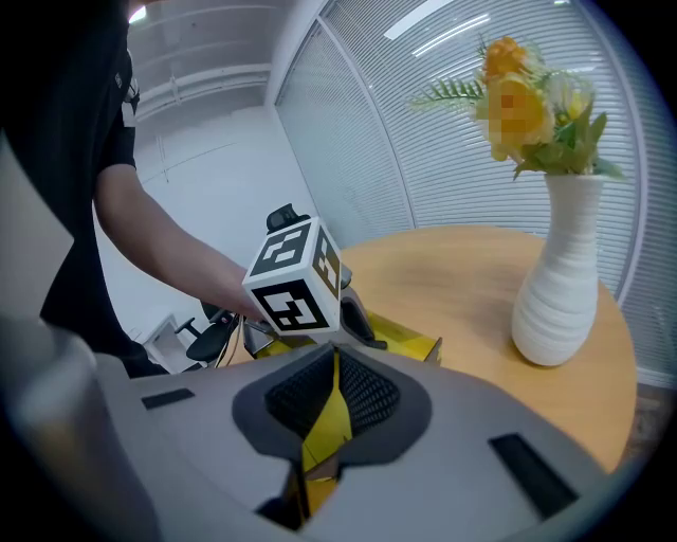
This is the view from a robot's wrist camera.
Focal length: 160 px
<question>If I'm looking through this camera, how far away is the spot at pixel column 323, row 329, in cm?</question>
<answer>13.6 cm.</answer>
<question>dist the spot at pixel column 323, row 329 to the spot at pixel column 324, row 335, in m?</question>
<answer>0.034 m.</answer>
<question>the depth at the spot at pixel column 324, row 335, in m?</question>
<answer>0.165 m.</answer>
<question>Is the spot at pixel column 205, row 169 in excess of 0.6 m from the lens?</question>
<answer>Yep.</answer>
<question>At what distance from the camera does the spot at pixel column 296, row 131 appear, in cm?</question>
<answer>126.5 cm.</answer>
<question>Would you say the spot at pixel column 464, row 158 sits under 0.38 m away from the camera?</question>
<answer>Nope.</answer>
